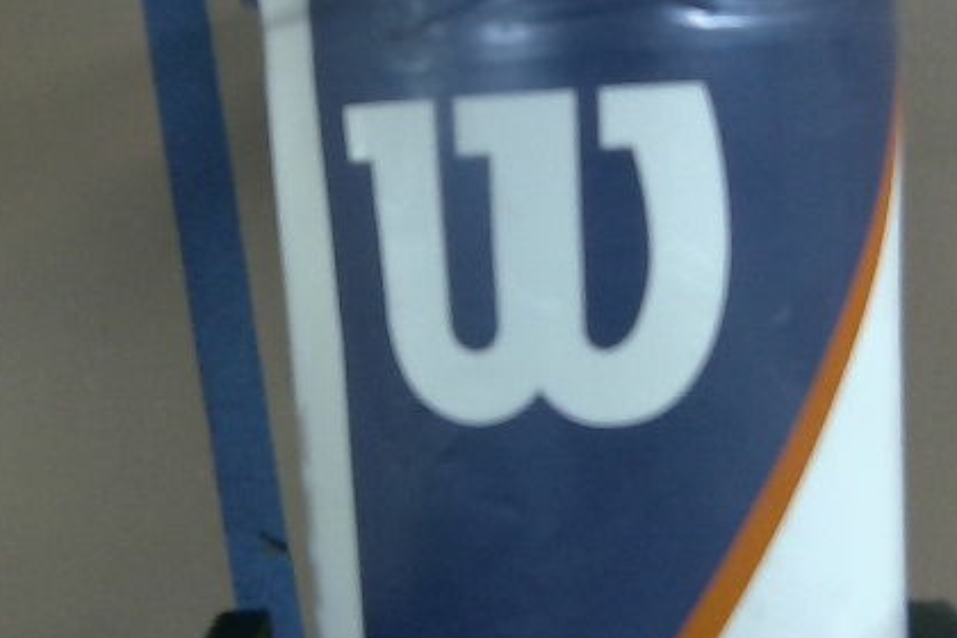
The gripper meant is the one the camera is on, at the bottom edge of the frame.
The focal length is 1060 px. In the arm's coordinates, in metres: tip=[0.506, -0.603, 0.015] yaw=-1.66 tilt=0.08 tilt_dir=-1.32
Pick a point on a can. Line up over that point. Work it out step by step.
Can: pixel (586, 276)
Going straight down, the gripper lands at: (562, 586)
Error right in the picture: about -0.006 m, after correcting for the viewing angle (in raw pixels, the point is right of the landing spot)
Error up in the picture: about 0.061 m
Picture right, in the arm's axes = (cos(yaw), sin(yaw)) = (cos(-1.66), sin(-1.66)) = (-0.089, -0.996)
Picture up, in the arm's axes = (-sin(yaw), cos(yaw)) = (0.996, -0.089)
Move = error right * picture right + error up * picture up = -0.006 * (-0.089, -0.996) + 0.061 * (0.996, -0.089) = (0.061, 0.001) m
Goal = tip + move = (0.506, -0.603) + (0.061, 0.001) = (0.567, -0.602) m
Distance to move = sqrt(0.061^2 + 0.001^2) = 0.061 m
Lined up before moving (within 0.02 m)? 0.061 >= 0.02, so no
